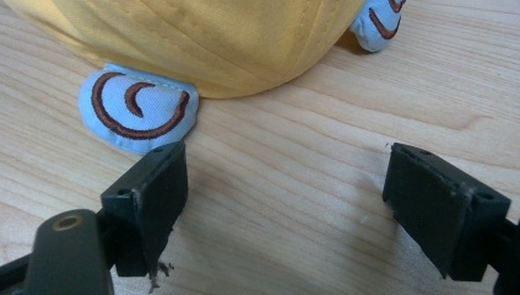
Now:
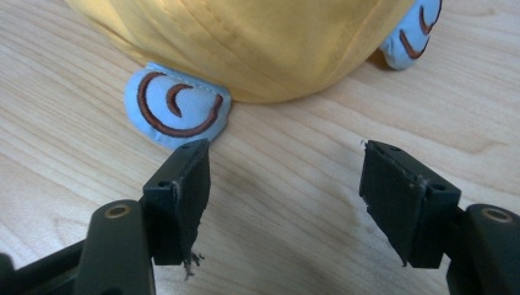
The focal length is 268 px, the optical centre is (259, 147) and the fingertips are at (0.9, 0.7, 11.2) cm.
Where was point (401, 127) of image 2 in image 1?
[382, 109]
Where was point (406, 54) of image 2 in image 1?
[379, 34]
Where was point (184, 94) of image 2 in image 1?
[144, 92]
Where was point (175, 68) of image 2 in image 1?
[135, 66]
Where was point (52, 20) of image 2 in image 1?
[3, 32]
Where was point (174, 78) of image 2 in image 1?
[135, 77]
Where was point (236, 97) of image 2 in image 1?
[204, 93]
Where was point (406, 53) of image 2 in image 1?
[379, 33]
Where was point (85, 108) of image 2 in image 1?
[40, 120]
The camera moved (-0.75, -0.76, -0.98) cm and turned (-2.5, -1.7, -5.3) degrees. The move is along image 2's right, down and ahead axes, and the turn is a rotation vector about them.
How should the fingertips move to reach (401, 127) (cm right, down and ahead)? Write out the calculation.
Same point in image 1: (382, 109)
Lens distortion: small
Corrected for the turn = (382, 109) rotated by (2.5, 1.7, 5.3) degrees = (396, 109)
Disparity in y = 109 − 127 = -18 px
Pixels from centre = 109 − 147 = -38 px
Depth = (focal length × move down − pixels from centre × move ahead) ÷ disparity = (268 × (-0.76) − (-38) × (-0.98)) ÷ (-18) = (-203.68 − 37.24) ÷ (-18) = -240.92 ÷ (-18) = 13.4 cm
Right of the camera = (x − centre x) × depth ÷ focal length = (401 − 259) × 13.4 ÷ 268 = 7.1 cm
Down from the camera = (y − centre y) × depth ÷ focal length = (127 − 147) × 13.4 ÷ 268 = -1.0 cm
From the fingertips = (right, down, depth) − fingertips = (7.1, -1.0, 13.4) − (0.9, 0.7, 11.2) = (6.2, -1.7, 2.2) cm
Between the fingers? no
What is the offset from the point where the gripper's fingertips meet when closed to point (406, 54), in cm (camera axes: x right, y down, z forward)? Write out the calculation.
Same point in image 1: (379, 34)
Lens distortion: small
Corrected for the turn = (379, 34) rotated by (2.5, 1.7, 5.3) degrees = (402, 31)
Disparity in y = 31 − 54 = -23 px
Pixels from centre = 31 − 147 = -116 px
Depth = (focal length × move down − pixels from centre × move ahead) ÷ disparity = (268 × (-0.76) − (-116) × (-0.98)) ÷ (-23) = (-203.68 − 113.68) ÷ (-23) = -317.36 ÷ (-23) = 13.8 cm
Right of the camera = (x − centre x) × depth ÷ focal length = (406 − 259) × 13.8 ÷ 268 = 7.6 cm
Down from the camera = (y − centre y) × depth ÷ focal length = (54 − 147) × 13.8 ÷ 268 = -4.8 cm
From the fingertips = (right, down, depth) − fingertips = (7.6, -4.8, 13.8) − (0.9, 0.7, 11.2) = (6.7, -5.5, 2.6) cm
Between the fingers? no
